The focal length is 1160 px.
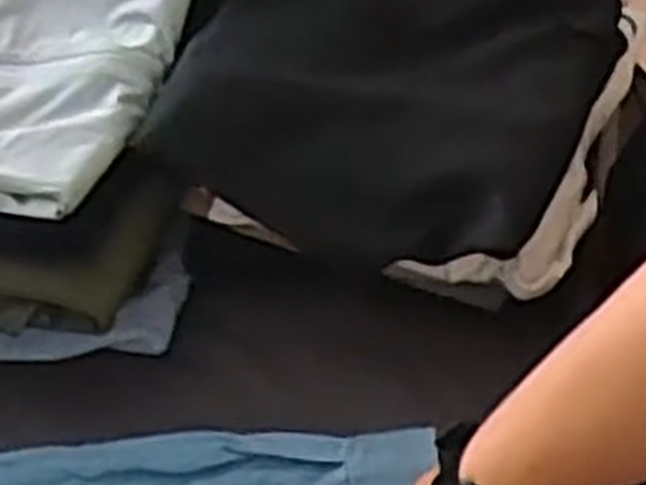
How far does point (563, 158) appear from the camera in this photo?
0.673 metres

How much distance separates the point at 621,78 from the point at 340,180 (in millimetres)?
230

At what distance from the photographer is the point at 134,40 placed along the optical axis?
78.8 cm

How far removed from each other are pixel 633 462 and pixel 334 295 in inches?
12.35

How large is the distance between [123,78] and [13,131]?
7.5 cm

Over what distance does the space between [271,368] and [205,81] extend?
18.5cm

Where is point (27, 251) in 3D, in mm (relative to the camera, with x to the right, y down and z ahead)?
(-171, 4, 707)

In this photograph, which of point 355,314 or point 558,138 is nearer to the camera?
point 558,138

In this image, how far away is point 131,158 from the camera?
0.700 m

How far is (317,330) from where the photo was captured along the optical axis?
29.60 inches

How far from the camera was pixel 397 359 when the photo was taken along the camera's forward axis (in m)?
0.728

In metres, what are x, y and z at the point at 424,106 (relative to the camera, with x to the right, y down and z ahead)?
(0.062, -0.084, 0.712)

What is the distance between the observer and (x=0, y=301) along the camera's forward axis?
71.2 cm

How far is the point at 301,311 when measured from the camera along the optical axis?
30.06 inches

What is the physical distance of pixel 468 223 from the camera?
2.088 feet

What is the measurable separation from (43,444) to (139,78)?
0.234m

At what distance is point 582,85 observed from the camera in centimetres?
71.0

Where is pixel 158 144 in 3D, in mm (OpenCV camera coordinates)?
(-95, -58, 697)

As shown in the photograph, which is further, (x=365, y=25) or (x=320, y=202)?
(x=365, y=25)

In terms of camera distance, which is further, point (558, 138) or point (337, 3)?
point (337, 3)

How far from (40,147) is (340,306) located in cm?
20.9
